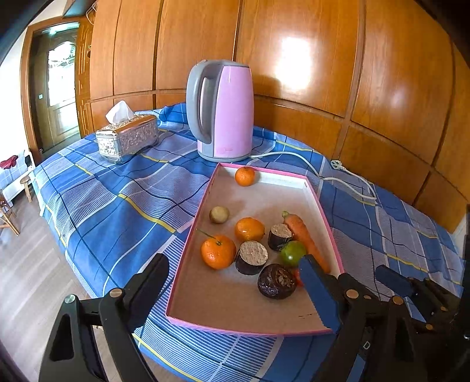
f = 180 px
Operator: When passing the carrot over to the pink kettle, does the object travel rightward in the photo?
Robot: no
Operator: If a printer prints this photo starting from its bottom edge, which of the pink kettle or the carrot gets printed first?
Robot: the carrot
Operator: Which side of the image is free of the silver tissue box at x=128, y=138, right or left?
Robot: right
